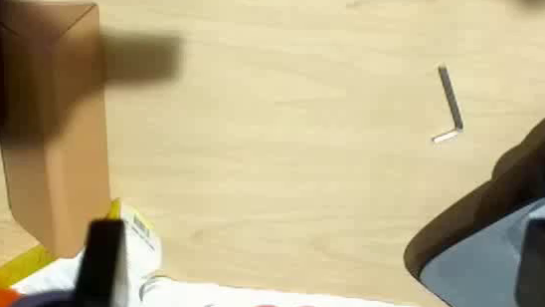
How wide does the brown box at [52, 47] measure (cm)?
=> Around 7.0 cm, I'd say.
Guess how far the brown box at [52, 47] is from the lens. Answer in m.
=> About 0.415 m from the camera.
